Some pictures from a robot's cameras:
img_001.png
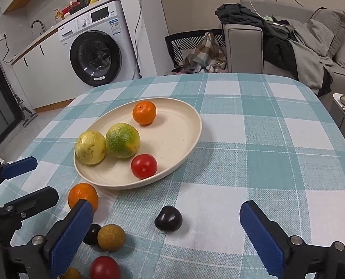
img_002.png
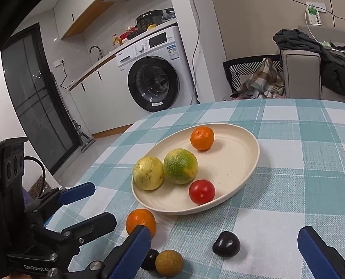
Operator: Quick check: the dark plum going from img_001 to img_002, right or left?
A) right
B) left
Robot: A
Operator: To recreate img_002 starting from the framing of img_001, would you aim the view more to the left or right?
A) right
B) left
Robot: B
